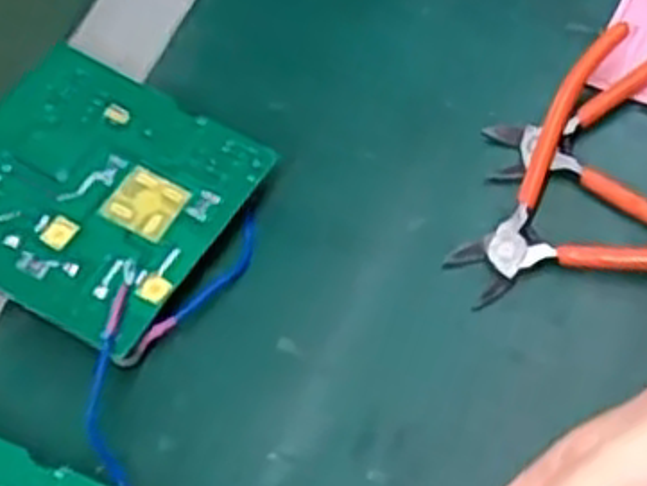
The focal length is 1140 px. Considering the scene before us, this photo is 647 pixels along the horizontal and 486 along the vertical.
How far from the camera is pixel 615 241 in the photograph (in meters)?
0.524

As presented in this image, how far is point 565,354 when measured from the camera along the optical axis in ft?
1.665

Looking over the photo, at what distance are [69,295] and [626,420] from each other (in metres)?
0.298

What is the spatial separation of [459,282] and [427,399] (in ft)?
0.183

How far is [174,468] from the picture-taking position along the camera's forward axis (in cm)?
51.6

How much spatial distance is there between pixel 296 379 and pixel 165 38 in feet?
0.676

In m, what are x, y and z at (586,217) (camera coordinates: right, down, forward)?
(0.124, -0.012, 0.531)

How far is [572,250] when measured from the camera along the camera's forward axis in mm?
512

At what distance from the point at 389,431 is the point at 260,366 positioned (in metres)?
0.065

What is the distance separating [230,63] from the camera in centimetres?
59.2

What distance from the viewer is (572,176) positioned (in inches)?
21.03

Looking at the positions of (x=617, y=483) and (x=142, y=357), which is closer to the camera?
(x=617, y=483)

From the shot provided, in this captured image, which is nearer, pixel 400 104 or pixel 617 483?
pixel 617 483

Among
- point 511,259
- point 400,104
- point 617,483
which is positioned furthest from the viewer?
point 400,104

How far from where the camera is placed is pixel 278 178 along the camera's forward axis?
1.865 feet

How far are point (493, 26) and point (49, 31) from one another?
298 mm

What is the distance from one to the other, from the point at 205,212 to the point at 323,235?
0.055 meters

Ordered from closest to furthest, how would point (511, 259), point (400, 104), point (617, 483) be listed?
point (617, 483) → point (511, 259) → point (400, 104)

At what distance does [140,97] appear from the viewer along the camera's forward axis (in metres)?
0.568

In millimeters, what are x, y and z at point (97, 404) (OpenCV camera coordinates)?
(-91, 67, 515)

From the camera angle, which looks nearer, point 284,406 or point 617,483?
point 617,483

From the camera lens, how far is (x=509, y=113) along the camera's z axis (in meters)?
0.568

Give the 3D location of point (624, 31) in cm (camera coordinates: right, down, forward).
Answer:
(14.4, -10.2, 53.1)
